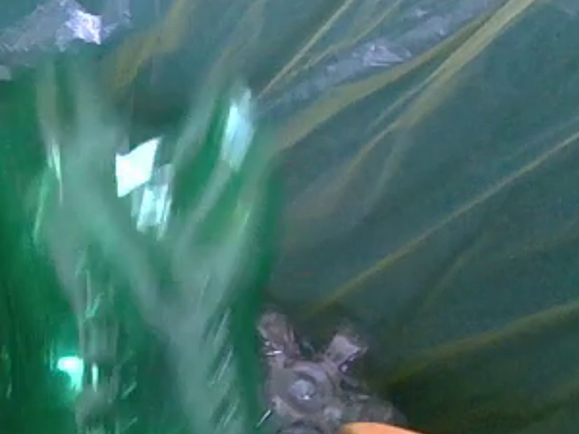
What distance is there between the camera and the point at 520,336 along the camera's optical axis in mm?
187

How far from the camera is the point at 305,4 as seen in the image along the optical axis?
14.7cm

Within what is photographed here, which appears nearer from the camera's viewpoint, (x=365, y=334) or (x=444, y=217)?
(x=444, y=217)

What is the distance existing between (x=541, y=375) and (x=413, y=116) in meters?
0.07

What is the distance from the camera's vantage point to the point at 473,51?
152mm

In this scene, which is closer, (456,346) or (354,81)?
(354,81)

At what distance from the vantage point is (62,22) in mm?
133

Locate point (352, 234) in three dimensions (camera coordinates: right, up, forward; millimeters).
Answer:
(14, -4, 185)

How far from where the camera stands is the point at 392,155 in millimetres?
169

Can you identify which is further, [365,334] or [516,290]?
[365,334]

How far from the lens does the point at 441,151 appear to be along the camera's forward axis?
0.17 meters

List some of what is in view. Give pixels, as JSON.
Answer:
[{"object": "blurred green bottle", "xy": [124, 309]}]

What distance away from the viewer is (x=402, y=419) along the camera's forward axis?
0.21 metres

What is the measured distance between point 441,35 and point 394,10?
0.01 m

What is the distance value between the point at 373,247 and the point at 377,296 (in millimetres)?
15

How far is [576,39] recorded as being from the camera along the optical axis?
0.15 meters

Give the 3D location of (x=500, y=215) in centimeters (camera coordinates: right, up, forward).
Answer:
(4.4, 0.1, 17.2)
